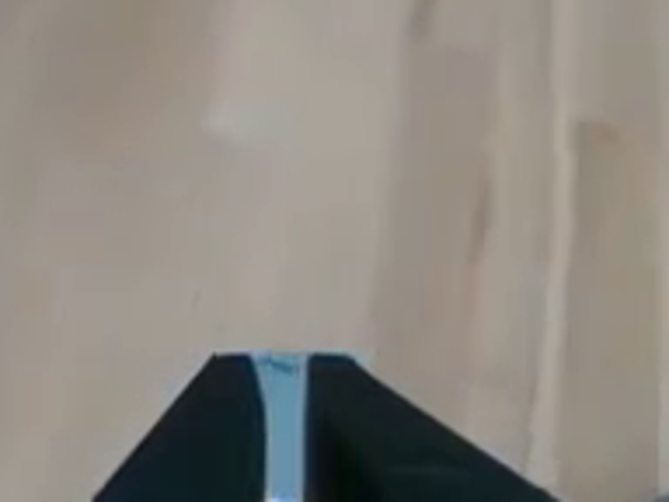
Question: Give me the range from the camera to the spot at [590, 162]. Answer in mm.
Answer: roughly 615 millimeters

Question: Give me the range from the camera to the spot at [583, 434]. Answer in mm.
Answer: roughly 558 millimeters

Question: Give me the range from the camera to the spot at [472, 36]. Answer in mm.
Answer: roughly 628 millimeters

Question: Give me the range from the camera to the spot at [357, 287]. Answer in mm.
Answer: roughly 558 millimeters

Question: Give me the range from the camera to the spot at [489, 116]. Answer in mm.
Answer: roughly 611 millimeters

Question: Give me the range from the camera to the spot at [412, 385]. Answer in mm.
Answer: roughly 547 millimeters

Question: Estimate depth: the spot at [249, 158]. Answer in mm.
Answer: roughly 570 millimeters

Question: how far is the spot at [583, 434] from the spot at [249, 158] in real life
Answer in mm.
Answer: roughly 206 millimeters

